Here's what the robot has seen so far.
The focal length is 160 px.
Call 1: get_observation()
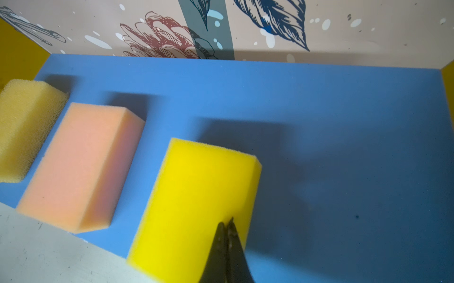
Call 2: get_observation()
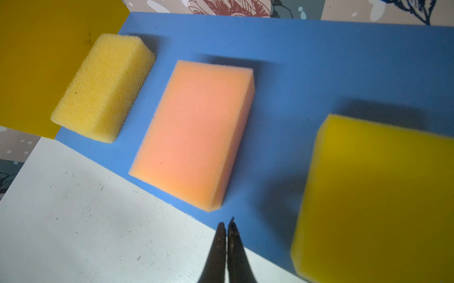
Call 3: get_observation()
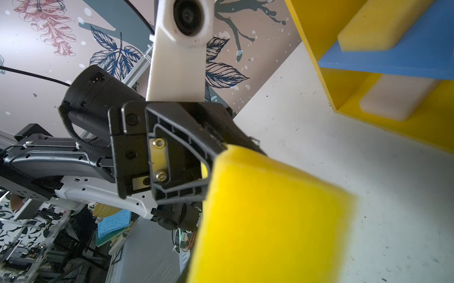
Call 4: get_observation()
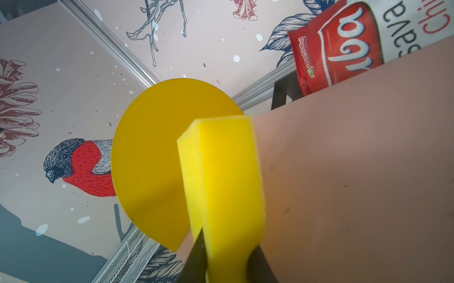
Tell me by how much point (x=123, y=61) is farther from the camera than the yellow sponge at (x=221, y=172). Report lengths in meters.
0.47 metres

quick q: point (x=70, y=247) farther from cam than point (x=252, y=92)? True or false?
True

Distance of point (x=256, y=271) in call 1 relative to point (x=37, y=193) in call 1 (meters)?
0.19 metres

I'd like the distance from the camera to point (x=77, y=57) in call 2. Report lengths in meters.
0.20 metres

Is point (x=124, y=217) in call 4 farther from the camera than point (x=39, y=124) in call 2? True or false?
True

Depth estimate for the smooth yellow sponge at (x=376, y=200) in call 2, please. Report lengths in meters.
0.08 metres

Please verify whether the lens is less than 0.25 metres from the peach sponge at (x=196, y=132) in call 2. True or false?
True

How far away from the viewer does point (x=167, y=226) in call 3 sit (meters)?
0.40 metres

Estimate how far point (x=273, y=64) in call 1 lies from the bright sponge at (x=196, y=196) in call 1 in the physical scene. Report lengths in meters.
0.14 metres

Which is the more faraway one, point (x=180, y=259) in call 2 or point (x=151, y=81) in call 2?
Point (x=180, y=259) in call 2

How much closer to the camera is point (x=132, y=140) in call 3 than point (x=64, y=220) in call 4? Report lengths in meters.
0.30 metres

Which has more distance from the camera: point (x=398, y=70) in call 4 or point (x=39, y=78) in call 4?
Point (x=39, y=78) in call 4

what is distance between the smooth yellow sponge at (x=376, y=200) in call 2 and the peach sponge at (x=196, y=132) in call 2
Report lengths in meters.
0.11 metres

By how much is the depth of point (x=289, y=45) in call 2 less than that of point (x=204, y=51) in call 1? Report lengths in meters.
0.20 metres

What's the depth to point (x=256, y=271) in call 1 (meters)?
0.11 metres

